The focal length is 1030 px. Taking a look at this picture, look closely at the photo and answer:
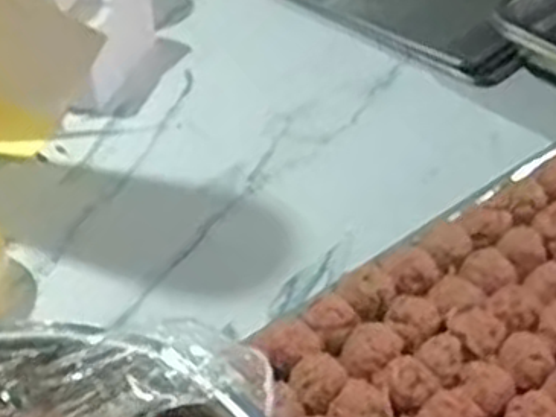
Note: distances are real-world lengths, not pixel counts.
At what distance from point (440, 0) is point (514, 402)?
552 mm

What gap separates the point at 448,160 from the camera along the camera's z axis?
37.15 inches

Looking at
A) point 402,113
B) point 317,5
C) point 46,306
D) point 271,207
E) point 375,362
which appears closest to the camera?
point 375,362

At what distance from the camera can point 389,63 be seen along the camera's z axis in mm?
1026

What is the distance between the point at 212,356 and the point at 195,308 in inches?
7.38

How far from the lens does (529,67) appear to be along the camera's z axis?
1.000 meters

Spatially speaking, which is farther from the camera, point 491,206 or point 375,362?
point 491,206

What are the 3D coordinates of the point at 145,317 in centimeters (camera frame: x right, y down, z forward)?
(-10.3, 8.5, 79.3)

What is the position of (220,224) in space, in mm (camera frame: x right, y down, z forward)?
(-49, 14, 863)

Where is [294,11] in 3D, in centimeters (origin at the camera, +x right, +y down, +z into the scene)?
(1.7, -20.8, 111.0)

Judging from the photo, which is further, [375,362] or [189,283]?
[189,283]

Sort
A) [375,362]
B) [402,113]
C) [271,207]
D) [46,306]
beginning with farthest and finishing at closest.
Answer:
[402,113] > [271,207] > [46,306] > [375,362]

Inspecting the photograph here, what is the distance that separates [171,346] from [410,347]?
195 mm

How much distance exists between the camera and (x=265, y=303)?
80.1 centimetres

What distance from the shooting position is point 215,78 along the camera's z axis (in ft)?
3.312

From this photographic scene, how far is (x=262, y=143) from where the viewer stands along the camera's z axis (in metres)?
0.935

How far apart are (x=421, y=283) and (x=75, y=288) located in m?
0.267

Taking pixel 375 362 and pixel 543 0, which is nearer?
pixel 375 362

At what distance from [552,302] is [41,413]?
1.259 feet

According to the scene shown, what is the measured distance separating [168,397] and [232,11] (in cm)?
61.2

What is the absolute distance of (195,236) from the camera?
33.35 inches

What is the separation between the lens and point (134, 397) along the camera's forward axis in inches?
23.54

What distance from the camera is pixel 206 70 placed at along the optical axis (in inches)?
40.46
